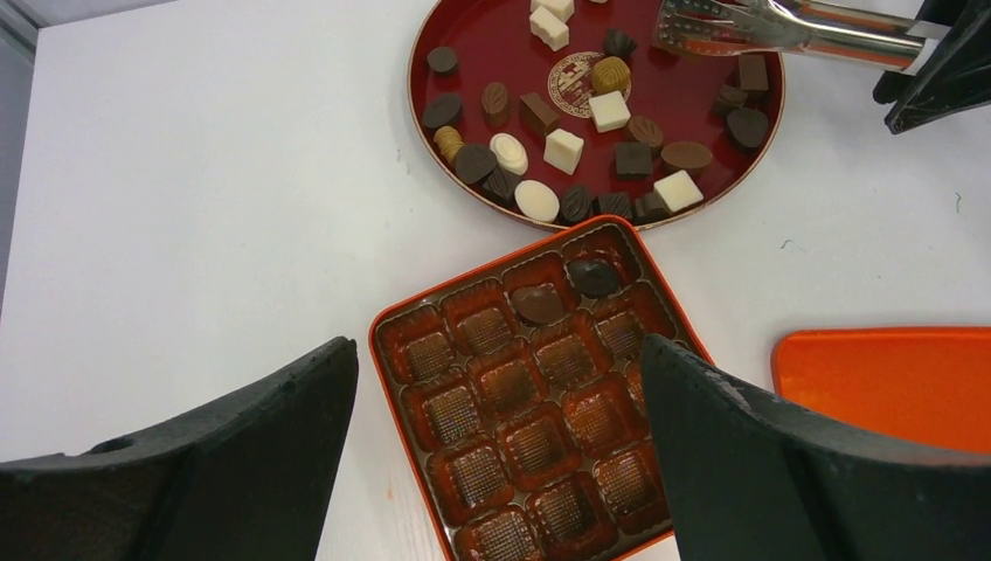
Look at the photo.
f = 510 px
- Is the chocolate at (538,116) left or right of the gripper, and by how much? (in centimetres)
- About 3.1 cm right, I think.
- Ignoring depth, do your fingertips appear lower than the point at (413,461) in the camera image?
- No.
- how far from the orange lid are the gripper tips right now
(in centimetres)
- The gap is 32.4 cm.
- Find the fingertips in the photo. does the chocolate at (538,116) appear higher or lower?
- In the photo, the chocolate at (538,116) appears higher than the fingertips.
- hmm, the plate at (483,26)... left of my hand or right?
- Hmm, left.
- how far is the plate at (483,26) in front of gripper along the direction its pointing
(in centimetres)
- Around 38.8 cm to go.
